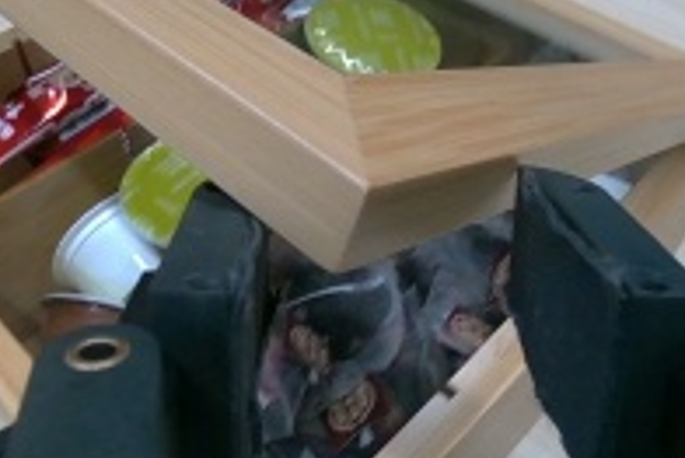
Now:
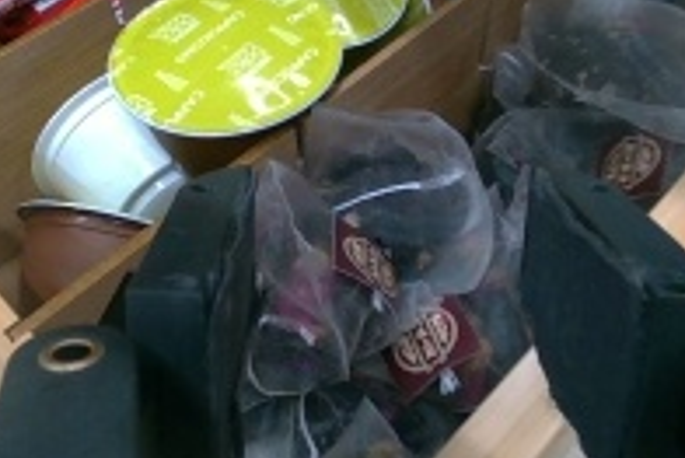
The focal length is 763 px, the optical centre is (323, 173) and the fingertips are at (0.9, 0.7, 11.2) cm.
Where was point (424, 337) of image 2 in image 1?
[351, 403]
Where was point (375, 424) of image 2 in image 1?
out of view
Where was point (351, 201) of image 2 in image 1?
[299, 298]
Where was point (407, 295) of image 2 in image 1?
[340, 371]
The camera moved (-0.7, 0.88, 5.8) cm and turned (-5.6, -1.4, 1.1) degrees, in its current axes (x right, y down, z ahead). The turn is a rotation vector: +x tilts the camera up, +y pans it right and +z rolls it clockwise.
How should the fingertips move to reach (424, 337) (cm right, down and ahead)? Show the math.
Same point in image 1: (351, 403)
Lens distortion: small
With the camera's turn undone = (351, 403) rotated by (5.6, 1.4, -1.1) degrees = (372, 323)
Shift in x = 372 - 424 = -52 px
Pixels from centre = 372 - 323 = 49 px
Depth = (focal length * move right - pixels from centre * move ahead) / shift = (763 * (-0.7) - 49 * 5.8) / (-52) = (-534.1 - 284.2) / (-52) = -818.3 / (-52) = 15.7 cm
Right of the camera = (x - centre x) * depth / focal length = (424 - 323) * 15.7 / 763 = 2.1 cm
Down from the camera = (y - centre y) * depth / focal length = (337 - 173) * 15.7 / 763 = 3.4 cm
Offset = (right, down, depth) - fingertips = (2.1, 3.4, 15.7) - (0.9, 0.7, 11.2) = (1.2, 2.7, 4.5) cm
If I closed now, would that point be between the fingertips? no
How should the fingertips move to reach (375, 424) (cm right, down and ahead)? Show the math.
Same point in image 1: out of view, so can't triangulate
Depth ~ 15.0 cm
Right of the camera = (x - centre x) * depth / focal length = (375 - 323) * 15.0 / 763 = 1.0 cm
Down from the camera = (y - centre y) * depth / focal length = (424 - 173) * 15.0 / 763 = 4.9 cm
Offset = (right, down, depth) - fingertips = (1.0, 4.9, 15.0) - (0.9, 0.7, 11.2) = (0.1, 4.2, 3.8) cm
If I closed now, would that point be between the fingertips? no
